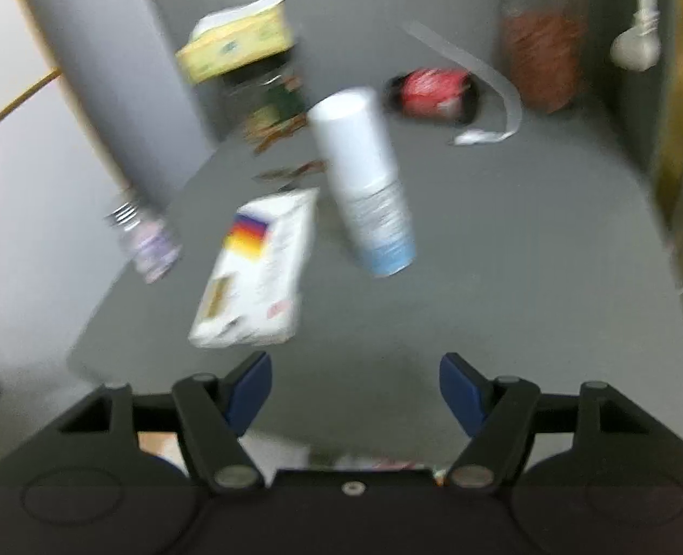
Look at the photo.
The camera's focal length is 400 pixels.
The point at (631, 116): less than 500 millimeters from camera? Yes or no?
yes
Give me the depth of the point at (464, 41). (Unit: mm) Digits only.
378
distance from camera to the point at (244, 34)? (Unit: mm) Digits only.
352
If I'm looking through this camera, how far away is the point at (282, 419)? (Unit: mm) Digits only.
212
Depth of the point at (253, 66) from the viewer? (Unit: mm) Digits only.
393
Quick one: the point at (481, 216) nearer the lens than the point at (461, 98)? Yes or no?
yes
